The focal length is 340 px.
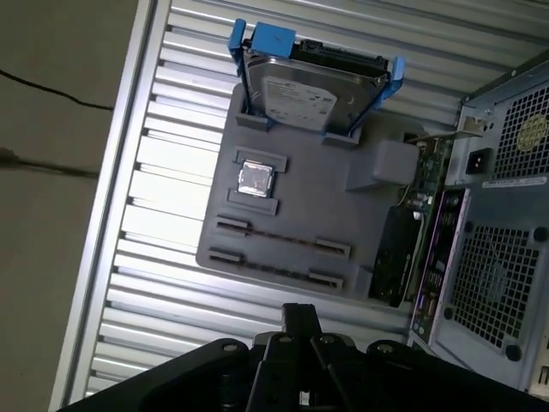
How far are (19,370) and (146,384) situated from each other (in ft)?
4.73

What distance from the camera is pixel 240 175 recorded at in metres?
0.36

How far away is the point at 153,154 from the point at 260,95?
153mm

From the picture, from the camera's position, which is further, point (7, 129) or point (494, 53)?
point (7, 129)

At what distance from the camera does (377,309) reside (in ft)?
1.25

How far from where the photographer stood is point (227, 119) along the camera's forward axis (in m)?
0.37

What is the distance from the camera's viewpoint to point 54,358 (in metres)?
1.15

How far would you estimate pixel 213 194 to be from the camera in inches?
14.51

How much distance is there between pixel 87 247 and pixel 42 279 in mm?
988

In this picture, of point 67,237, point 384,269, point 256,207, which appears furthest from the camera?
point 67,237

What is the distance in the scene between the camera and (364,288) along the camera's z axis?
359 millimetres

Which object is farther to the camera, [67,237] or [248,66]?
[67,237]

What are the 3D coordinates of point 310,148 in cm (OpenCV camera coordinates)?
(3.9, -6.7, 37.0)

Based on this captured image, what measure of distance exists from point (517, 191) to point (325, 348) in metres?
0.23

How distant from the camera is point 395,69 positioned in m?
0.21

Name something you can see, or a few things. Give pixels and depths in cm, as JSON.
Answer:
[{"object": "blue-framed silver hard drive", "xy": [300, 95], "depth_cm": 27.3}, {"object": "upright bracketed card", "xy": [420, 184], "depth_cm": 30.8}, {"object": "thin ram", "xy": [282, 238], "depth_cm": 36.9}, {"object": "open black computer case", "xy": [506, 215], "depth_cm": 26.3}, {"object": "ribbed aluminium tabletop", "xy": [147, 284], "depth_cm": 37.7}, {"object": "grey plastic parts holder", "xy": [300, 197], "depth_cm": 37.0}]

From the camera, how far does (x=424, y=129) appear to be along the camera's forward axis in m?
0.38

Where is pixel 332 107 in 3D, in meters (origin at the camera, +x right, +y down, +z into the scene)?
(0.048, -0.086, 0.283)
